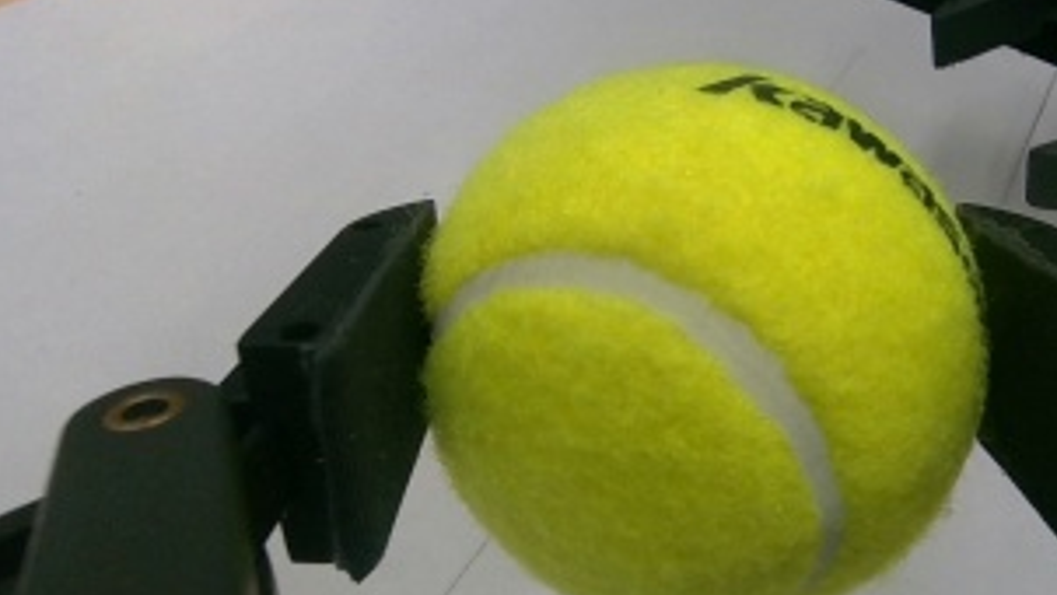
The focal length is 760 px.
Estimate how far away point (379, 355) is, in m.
0.084
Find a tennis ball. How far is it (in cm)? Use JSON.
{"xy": [701, 369], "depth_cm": 7.2}
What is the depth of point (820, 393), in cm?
7.3
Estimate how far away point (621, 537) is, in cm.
8.2
